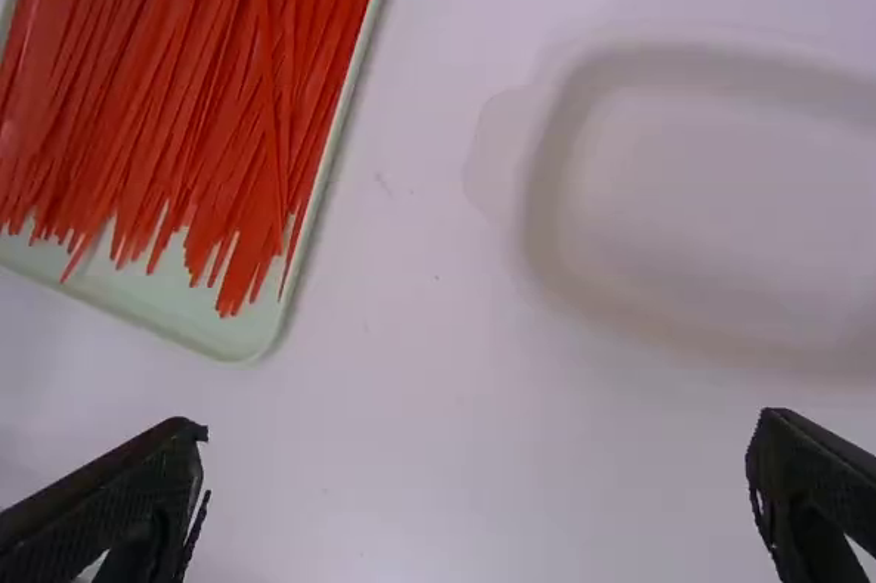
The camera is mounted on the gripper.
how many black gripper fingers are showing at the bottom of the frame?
There are two black gripper fingers showing.
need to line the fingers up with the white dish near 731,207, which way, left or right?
right
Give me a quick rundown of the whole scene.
A pale tray at the upper left holds a bundle of long, thin pieces on a whitish surface. A blurry, pale, rounded container sits at the right, and dark gripper parts reach in from the lower corners.
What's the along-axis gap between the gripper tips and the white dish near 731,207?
0.188 meters
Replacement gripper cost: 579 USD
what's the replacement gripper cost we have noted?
The replacement gripper cost is 579 USD.
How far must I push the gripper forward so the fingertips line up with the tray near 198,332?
0.218 meters
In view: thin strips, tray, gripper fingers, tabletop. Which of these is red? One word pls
Strips
